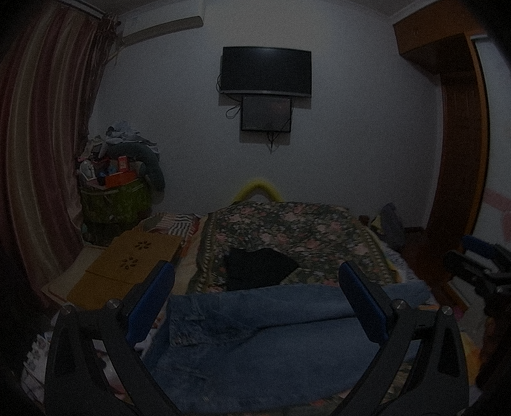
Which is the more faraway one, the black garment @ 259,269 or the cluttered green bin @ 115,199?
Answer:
The cluttered green bin
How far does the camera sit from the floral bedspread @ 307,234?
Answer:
2.7 feet
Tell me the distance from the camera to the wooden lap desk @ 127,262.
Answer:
2.0 feet
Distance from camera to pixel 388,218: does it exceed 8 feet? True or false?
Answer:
False
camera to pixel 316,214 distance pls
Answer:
2.9 feet
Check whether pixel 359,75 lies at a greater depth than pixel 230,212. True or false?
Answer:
True
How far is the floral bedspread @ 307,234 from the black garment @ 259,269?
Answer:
0.9 feet
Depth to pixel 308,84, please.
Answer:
4.3 feet
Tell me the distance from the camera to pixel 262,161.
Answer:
5.2 feet
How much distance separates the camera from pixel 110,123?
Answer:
4.6 feet
